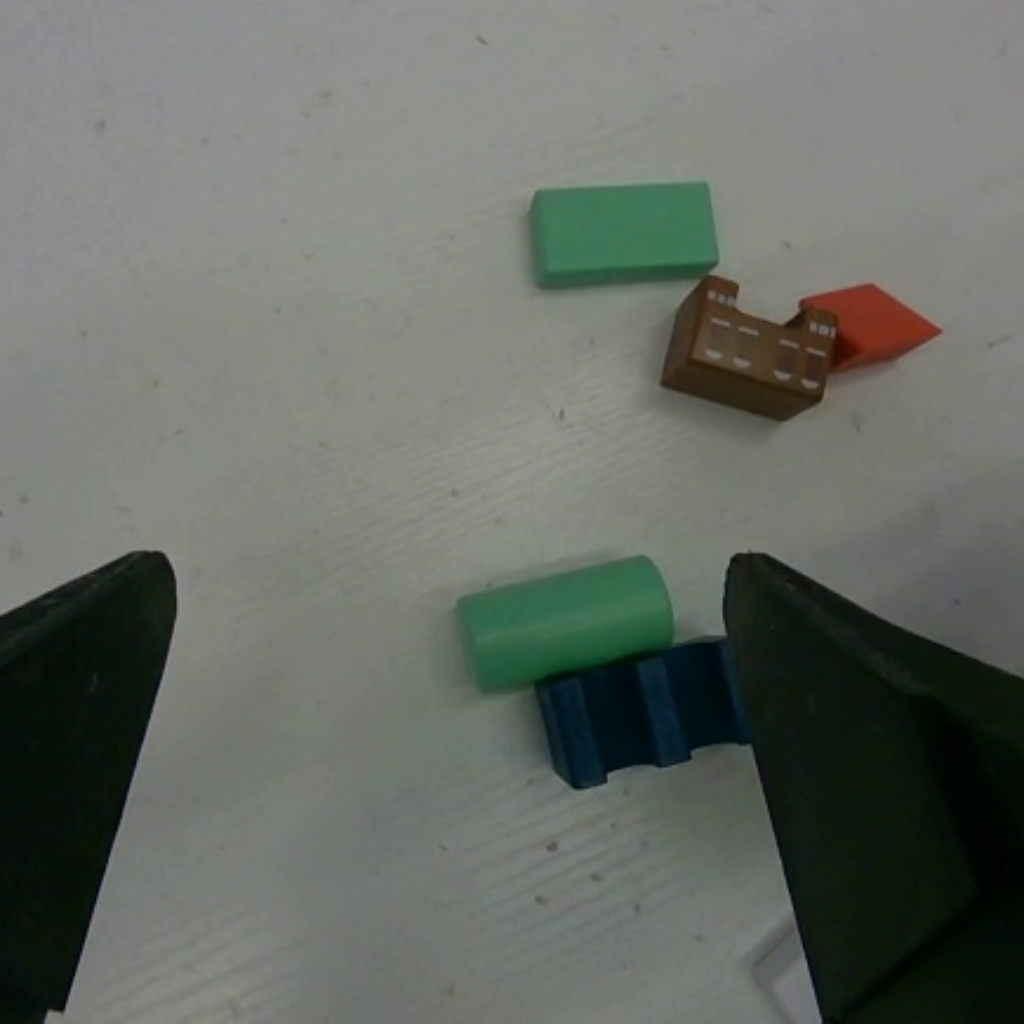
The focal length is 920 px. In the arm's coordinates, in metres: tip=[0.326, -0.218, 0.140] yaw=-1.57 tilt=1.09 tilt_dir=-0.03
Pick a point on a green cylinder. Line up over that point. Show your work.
Green cylinder: pixel (573, 622)
Spot straight below the gripper: (428, 657)
Gap right in the picture ≈ 0.040 m
Gap up in the picture ≈ 0.009 m
Picture right, in the arm's axes = (cos(yaw), sin(yaw)) = (cos(-1.57), sin(-1.57)) = (0.001, -1.000)
Picture up, in the arm's axes = (-sin(yaw), cos(yaw)) = (1.000, 0.001)
Move = gap right * picture right + gap up * picture up = 0.040 * (0.001, -1.000) + 0.009 * (1.000, 0.001) = (0.009, -0.040) m
Target = tip + move = (0.326, -0.218) + (0.009, -0.040) = (0.335, -0.258) m
Distance to move = sqrt(0.009^2 + (-0.040)^2) = 0.041 m
Lined up to begin with (within 0.02 m)? 0.041 >= 0.02, so no
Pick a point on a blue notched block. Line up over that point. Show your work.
Blue notched block: pixel (650, 707)
Spot straight below the gripper: (428, 657)
Gap right in the picture ≈ 0.062 m
Gap up in the picture ≈ -0.014 m
Picture right, in the arm's axes = (cos(yaw), sin(yaw)) = (cos(-1.57), sin(-1.57)) = (0.001, -1.000)
Picture up, in the arm's axes = (-sin(yaw), cos(yaw)) = (1.000, 0.001)
Move = gap right * picture right + gap up * picture up = 0.062 * (0.001, -1.000) + (-0.014) * (1.000, 0.001) = (-0.014, -0.062) m
Target = tip + move = (0.326, -0.218) + (-0.014, -0.062) = (0.312, -0.280) m
Distance to move = sqrt((-0.014)^2 + (-0.062)^2) = 0.064 m
Lined up to begin with (within 0.02 m)? 0.064 >= 0.02, so no
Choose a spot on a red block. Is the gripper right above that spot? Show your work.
Red block: pixel (881, 328)
Spot straight below the gripper: (428, 657)
Gap right in the picture ≈ 0.144 m
Gap up in the picture ≈ 0.105 m
Picture right, in the arm's axes = (cos(yaw), sin(yaw)) = (cos(-1.57), sin(-1.57)) = (0.001, -1.000)
Picture up, in the arm's axes = (-sin(yaw), cos(yaw)) = (1.000, 0.001)
Move = gap right * picture right + gap up * picture up = 0.144 * (0.001, -1.000) + 0.105 * (1.000, 0.001) = (0.105, -0.144) m
Target = tip + move = (0.326, -0.218) + (0.105, -0.144) = (0.431, -0.362) m
Distance to move = sqrt(0.105^2 + (-0.144)^2) = 0.178 m
Lined up (within 0.02 m)? 0.178 >= 0.02, so no
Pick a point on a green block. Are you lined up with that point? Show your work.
Green block: pixel (629, 234)
Spot straight below the gripper: (428, 657)
Gap right in the picture ≈ 0.062 m
Gap up in the picture ≈ 0.135 m
Picture right, in the arm's axes = (cos(yaw), sin(yaw)) = (cos(-1.57), sin(-1.57)) = (0.001, -1.000)
Picture up, in the arm's axes = (-sin(yaw), cos(yaw)) = (1.000, 0.001)
Move = gap right * picture right + gap up * picture up = 0.062 * (0.001, -1.000) + 0.135 * (1.000, 0.001) = (0.135, -0.062) m
Target = tip + move = (0.326, -0.218) + (0.135, -0.062) = (0.461, -0.280) m
Distance to move = sqrt(0.135^2 + (-0.062)^2) = 0.149 m
Lined up (within 0.02 m)? 0.149 >= 0.02, so no
